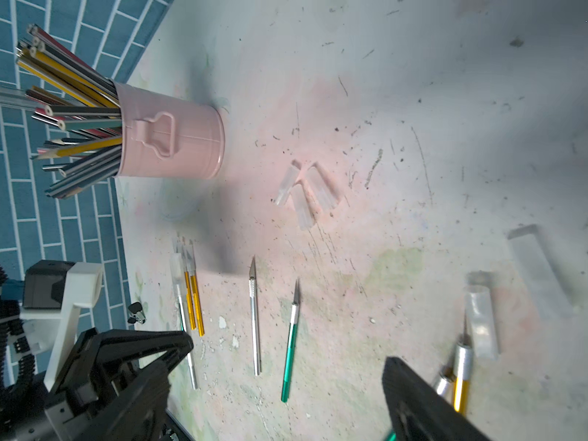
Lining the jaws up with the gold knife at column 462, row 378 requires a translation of 12 centimetres right and 6 centimetres down.
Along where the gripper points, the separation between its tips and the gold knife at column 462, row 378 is 4 centimetres.
